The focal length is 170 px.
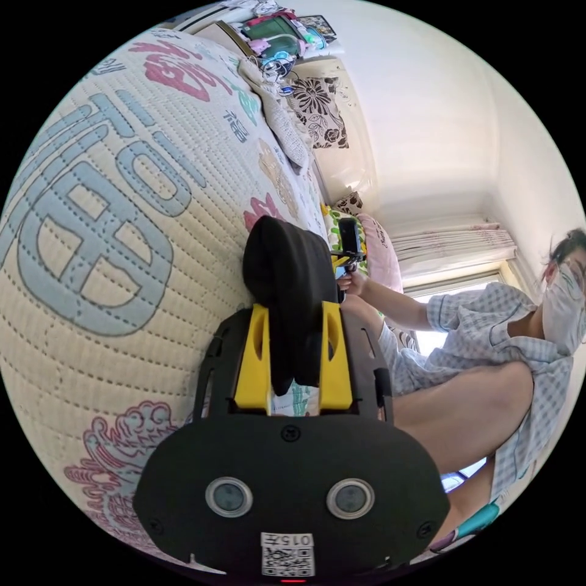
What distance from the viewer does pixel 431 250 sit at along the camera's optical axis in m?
1.349

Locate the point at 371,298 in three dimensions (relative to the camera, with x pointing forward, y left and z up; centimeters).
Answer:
(49.4, -23.3, -0.1)

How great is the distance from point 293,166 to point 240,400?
605mm

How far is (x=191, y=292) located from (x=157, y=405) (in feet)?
0.199

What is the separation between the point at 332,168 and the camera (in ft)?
4.005

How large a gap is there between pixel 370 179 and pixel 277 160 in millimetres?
1544

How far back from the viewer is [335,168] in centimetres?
122.0

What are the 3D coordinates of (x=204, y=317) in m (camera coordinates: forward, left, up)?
(0.091, 0.053, -0.011)

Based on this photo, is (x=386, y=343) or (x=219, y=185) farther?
(x=386, y=343)

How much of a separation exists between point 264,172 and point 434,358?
1.714ft

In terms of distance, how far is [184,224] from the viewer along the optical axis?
0.279ft

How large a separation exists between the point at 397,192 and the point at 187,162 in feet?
6.851

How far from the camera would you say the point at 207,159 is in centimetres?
10.3

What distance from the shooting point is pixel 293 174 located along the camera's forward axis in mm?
441

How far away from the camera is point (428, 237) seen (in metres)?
1.404

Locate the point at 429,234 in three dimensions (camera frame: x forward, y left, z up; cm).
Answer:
(140.7, -142.1, 68.3)

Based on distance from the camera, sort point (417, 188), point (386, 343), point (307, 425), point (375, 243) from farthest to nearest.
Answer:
1. point (417, 188)
2. point (375, 243)
3. point (386, 343)
4. point (307, 425)

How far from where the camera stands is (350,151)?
1.096 metres

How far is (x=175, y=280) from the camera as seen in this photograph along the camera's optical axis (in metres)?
0.076

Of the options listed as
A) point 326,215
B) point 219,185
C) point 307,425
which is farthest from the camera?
point 326,215

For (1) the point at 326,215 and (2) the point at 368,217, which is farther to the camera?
(2) the point at 368,217

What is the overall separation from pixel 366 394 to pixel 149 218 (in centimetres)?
13.1
